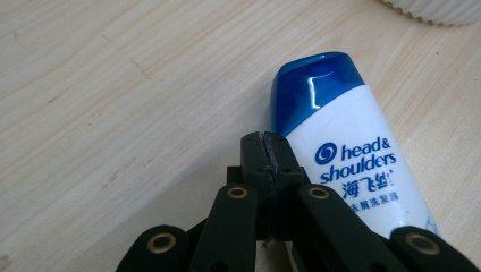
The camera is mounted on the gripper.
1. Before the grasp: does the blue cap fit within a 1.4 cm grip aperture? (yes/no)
no
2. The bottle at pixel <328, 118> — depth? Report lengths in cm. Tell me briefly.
11 cm, roughly.
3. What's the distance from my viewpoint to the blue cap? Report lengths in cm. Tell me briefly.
It's roughly 11 cm from the lens.
